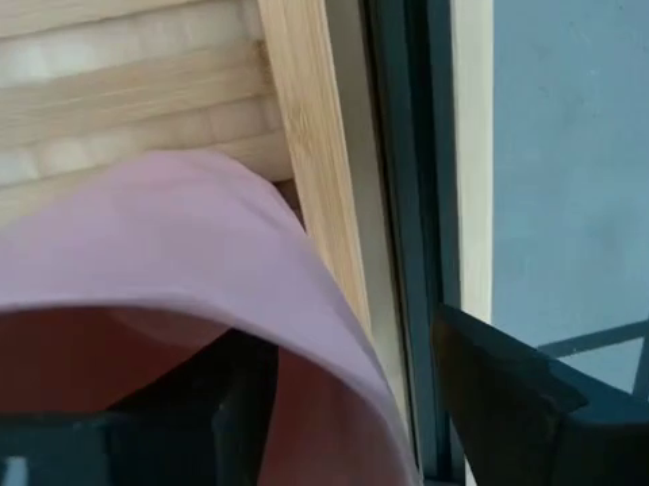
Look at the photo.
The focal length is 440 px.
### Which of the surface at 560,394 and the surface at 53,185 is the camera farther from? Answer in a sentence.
It's the surface at 53,185.

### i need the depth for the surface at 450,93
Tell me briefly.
Roughly 12.5 centimetres from the viewpoint.

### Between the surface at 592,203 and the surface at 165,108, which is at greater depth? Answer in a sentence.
The surface at 592,203, it's more distant.

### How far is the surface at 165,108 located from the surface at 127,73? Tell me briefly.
roughly 1.3 centimetres

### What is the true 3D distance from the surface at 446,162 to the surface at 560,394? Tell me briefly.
Best guess: 8.3 centimetres.

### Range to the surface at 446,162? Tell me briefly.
Roughly 13.2 centimetres from the viewpoint.

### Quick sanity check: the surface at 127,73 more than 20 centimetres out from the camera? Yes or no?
No

